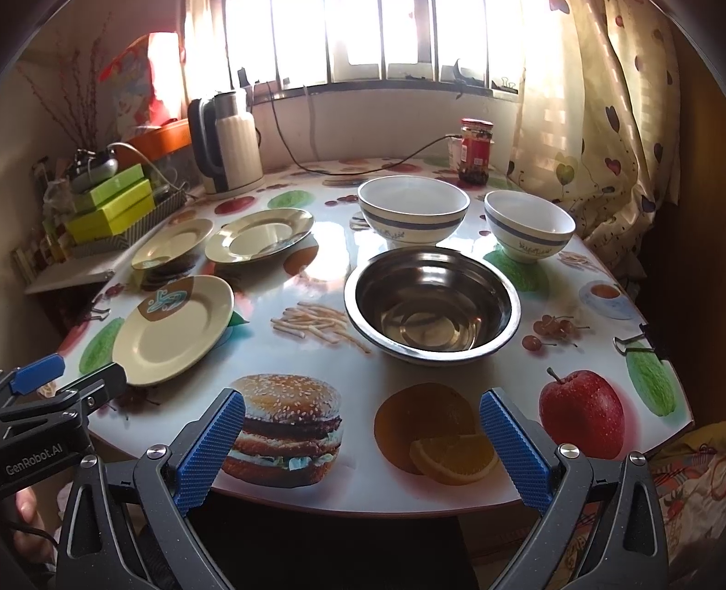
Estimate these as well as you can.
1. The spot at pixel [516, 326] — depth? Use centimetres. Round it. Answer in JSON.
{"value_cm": 17}
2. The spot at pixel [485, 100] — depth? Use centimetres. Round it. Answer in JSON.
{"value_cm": 57}
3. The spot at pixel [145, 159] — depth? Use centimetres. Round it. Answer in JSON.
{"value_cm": 48}
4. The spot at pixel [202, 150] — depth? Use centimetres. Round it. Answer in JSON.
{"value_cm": 41}
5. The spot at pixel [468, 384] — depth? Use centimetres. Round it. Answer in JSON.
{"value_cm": 18}
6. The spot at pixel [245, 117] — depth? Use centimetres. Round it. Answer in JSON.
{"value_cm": 47}
